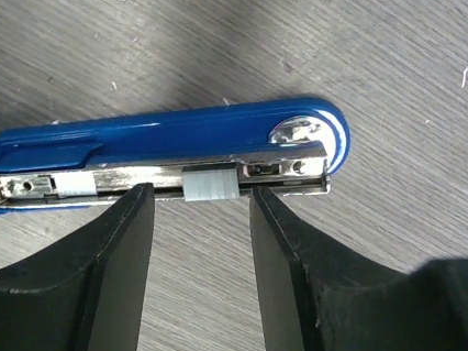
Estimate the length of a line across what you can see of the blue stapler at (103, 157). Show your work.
True span ≈ 3.6 cm
Edge pixels: (101, 119), (107, 203)
Span in the image = √((107 − 101)² + (203 − 119)²) = 84 px
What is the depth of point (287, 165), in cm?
15.7
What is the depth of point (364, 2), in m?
0.161
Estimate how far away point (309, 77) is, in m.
0.176
